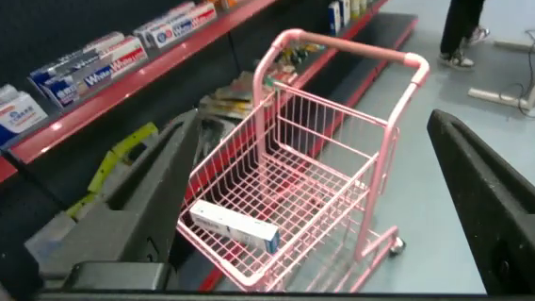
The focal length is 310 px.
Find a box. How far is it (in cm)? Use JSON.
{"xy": [235, 225], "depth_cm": 70.6}
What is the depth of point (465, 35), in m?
1.897
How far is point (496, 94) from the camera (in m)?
1.724
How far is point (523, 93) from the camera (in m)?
1.751
